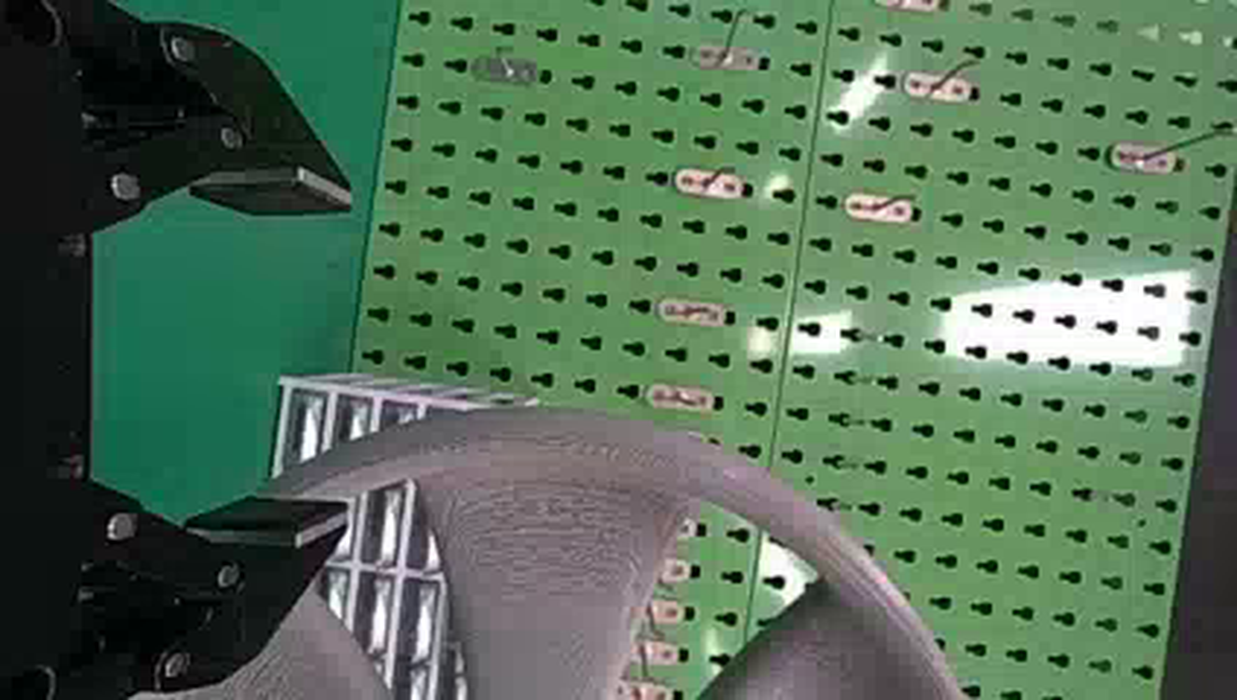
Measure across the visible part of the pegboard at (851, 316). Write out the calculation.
Physical span ≈ 85.1 cm
Edge pixels: (372, 254), (1202, 362)
Span in pixels = sqrt((1202 - 372)^2 + (362 - 254)^2) = 837 px
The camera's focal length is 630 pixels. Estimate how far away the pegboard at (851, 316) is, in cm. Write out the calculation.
Depth = focal length * physical span / span in pixels = 630 * 85.1 / 837 = 64.1 cm
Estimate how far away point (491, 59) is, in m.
0.636
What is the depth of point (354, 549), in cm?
55.2
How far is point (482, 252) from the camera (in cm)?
63.5
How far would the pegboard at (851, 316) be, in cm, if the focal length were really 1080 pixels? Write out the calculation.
Depth = focal length * physical span / span in pixels = 1080 * 85.1 / 837 = 109.8 cm
